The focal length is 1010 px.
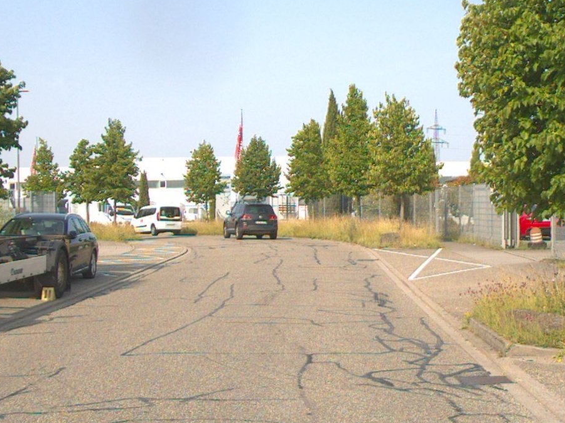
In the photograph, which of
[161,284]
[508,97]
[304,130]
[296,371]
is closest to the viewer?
[296,371]

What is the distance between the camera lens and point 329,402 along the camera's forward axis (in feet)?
27.9

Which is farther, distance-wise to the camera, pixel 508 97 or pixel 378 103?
pixel 378 103

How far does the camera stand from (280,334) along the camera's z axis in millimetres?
13038

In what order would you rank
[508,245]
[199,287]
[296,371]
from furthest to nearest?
[508,245] > [199,287] > [296,371]

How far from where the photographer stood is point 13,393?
9397 mm

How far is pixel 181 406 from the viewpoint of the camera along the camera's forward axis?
324 inches

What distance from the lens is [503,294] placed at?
1268 centimetres

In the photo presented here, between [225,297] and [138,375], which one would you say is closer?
[138,375]

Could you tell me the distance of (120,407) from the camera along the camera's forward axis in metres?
8.39

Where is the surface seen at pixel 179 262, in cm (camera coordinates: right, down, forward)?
(-311, 147, 3113)

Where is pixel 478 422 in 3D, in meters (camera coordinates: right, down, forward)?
(1.47, 1.51, 7.53)

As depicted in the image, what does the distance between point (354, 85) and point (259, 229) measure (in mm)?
7789

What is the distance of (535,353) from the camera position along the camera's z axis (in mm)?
10451

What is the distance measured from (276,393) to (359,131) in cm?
3638

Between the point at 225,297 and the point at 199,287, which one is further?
the point at 199,287

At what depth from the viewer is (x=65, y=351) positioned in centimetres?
1211

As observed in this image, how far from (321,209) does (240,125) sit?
1128 cm

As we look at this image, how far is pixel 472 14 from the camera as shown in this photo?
11.9m

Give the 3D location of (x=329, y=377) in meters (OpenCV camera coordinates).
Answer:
(0.45, 1.51, 9.68)

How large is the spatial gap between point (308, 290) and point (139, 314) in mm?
4642

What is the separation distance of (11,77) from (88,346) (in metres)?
13.1

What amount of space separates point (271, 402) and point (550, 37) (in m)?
4.94
